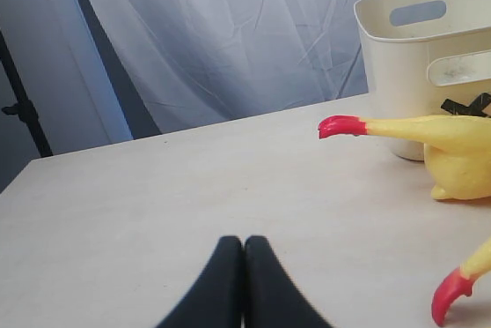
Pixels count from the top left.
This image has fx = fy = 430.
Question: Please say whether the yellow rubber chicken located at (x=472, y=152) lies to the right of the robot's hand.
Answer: Yes.

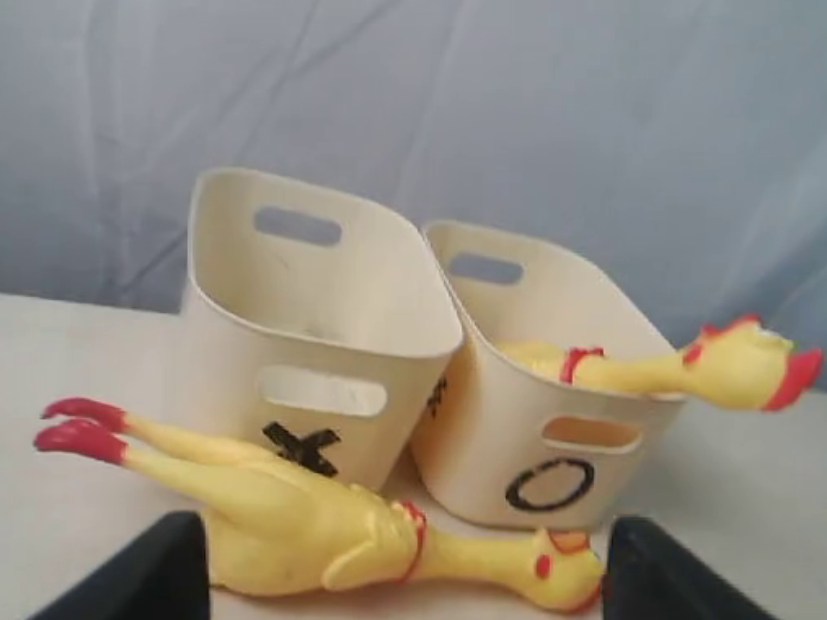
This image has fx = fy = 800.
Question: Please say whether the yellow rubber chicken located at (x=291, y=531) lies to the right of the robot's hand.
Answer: No.

